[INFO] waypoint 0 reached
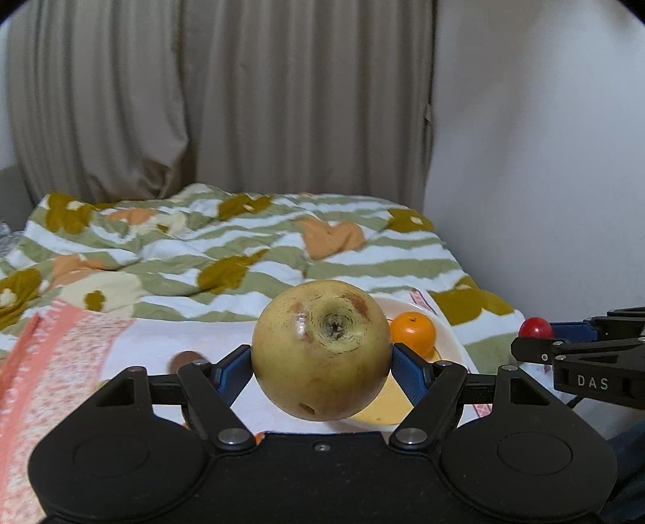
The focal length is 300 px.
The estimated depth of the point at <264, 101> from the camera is 1136 mm.
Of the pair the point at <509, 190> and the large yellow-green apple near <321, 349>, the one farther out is the point at <509, 190>.
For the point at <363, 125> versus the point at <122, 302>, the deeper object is the point at <363, 125>.
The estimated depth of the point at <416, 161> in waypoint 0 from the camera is 1280 mm.
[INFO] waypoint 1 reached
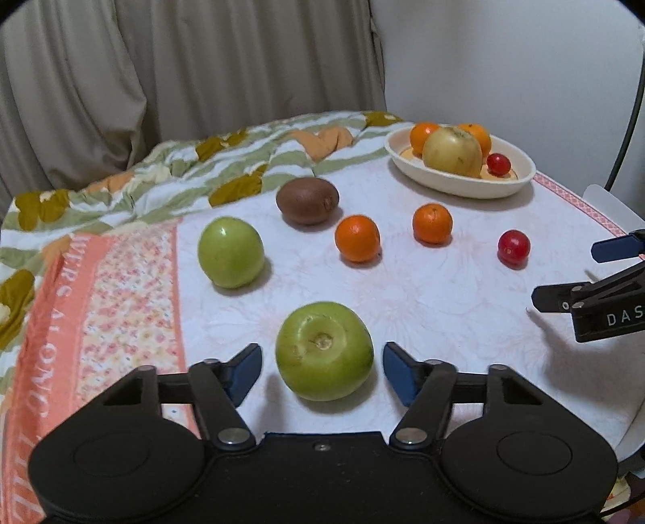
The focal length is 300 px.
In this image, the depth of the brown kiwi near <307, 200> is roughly 260 mm.
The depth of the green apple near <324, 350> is 139 mm.
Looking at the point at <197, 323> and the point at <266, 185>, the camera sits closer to the point at <197, 323>.
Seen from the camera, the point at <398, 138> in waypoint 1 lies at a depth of 369 mm.
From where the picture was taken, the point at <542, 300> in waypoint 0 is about 693 mm away.
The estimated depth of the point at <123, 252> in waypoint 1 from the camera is 296 mm.
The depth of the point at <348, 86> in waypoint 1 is 1304 mm.
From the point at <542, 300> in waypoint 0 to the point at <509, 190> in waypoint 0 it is 356 mm.
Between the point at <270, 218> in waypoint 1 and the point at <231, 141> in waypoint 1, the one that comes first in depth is the point at <270, 218> in waypoint 1.
